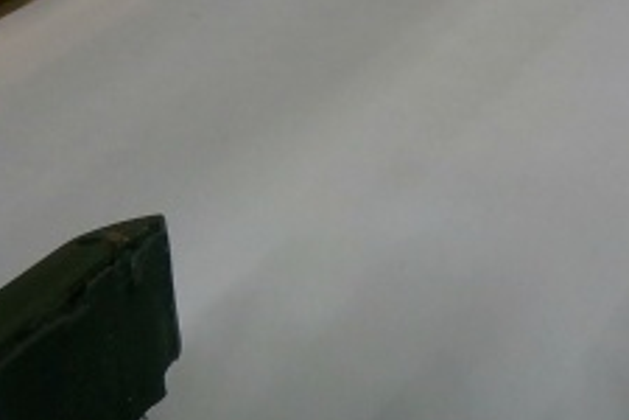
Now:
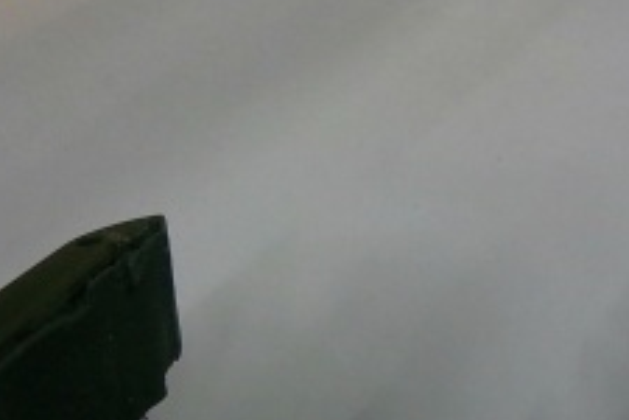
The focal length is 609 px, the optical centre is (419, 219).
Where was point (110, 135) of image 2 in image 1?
[84, 196]
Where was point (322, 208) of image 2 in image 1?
[306, 263]
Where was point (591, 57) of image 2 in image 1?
[580, 82]
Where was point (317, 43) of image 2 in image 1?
[296, 84]
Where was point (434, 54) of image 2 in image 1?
[418, 89]
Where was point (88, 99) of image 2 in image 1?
[61, 158]
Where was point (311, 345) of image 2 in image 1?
[297, 416]
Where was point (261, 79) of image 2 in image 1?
[239, 127]
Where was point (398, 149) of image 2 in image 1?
[383, 194]
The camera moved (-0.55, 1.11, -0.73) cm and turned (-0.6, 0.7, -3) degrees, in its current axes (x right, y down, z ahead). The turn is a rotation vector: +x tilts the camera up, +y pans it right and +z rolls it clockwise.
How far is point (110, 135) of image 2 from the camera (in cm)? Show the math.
In image 1: (84, 196)
Lens distortion: small
Without the rotation = (84, 196) rotated by (0.6, -0.7, 3) degrees = (76, 172)
Disparity in y = 172 - 135 = 37 px
Pixels from centre = 172 - 219 = -47 px
Depth = (focal length * move down - pixels from centre * move ahead) / disparity = (609 * 1.11 - (-47) * (-0.73)) / 37 = (675.99 - 34.31) / 37 = 641.68 / 37 = 17.3 cm
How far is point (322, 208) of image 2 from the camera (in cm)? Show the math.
In image 1: (306, 263)
Lens distortion: small
Without the rotation = (306, 263) rotated by (0.6, -0.7, 3) degrees = (296, 251)
Disparity in y = 251 - 208 = 43 px
Pixels from centre = 251 - 219 = 32 px
Depth = (focal length * move down - pixels from centre * move ahead) / disparity = (609 * 1.11 - 32 * (-0.73)) / 43 = (675.99 - (-23.36)) / 43 = 699.35 / 43 = 16.3 cm
